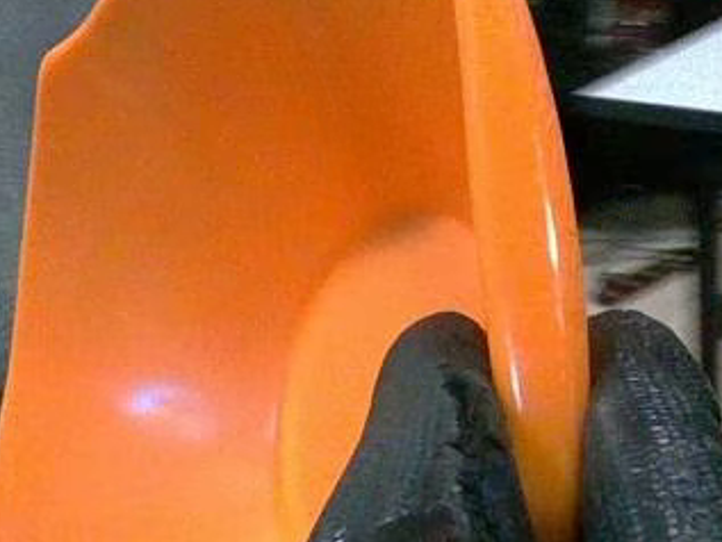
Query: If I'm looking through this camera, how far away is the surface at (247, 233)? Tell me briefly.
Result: Somewhere near 19.1 centimeters.
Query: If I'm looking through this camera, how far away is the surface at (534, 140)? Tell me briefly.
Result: Somewhere near 7.9 centimeters.
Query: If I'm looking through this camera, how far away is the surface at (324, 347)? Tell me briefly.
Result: Somewhere near 18.2 centimeters.
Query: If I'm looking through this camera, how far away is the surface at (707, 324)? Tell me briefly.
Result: Somewhere near 74.1 centimeters.
